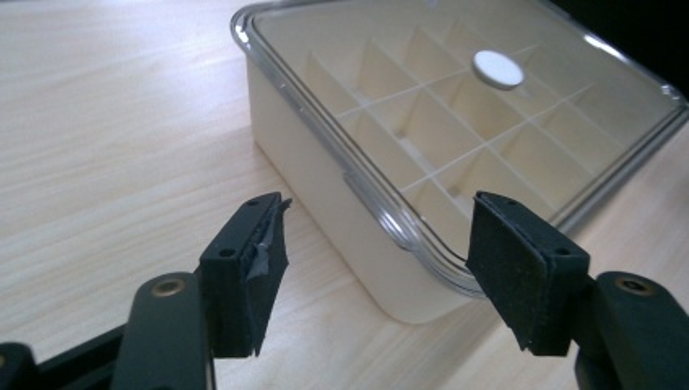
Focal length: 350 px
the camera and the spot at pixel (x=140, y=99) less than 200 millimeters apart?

No

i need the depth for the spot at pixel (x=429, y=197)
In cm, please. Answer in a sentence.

The spot at pixel (x=429, y=197) sits 21.1 centimeters from the camera.

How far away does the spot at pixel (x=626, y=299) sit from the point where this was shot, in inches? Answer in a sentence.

The camera is separated from the spot at pixel (x=626, y=299) by 2.4 inches.

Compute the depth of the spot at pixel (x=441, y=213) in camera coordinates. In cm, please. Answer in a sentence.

Relative to the camera, the spot at pixel (x=441, y=213) sits at a depth of 20.9 centimeters.

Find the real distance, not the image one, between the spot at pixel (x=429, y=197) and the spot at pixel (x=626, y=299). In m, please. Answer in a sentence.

Measured point to point, the spot at pixel (x=429, y=197) and the spot at pixel (x=626, y=299) are 0.151 meters apart.

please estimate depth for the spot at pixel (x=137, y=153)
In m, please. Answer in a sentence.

From the viewpoint of this photo, the spot at pixel (x=137, y=153) is 0.229 meters away.

